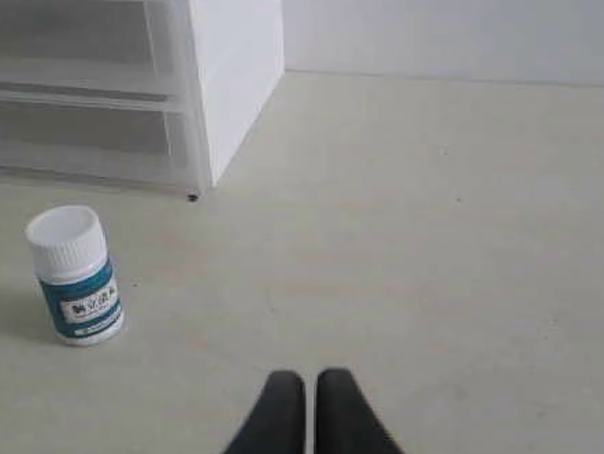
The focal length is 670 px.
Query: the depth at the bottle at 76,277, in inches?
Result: 13.7 inches.
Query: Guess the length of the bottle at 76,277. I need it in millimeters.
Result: That's around 77 millimeters.
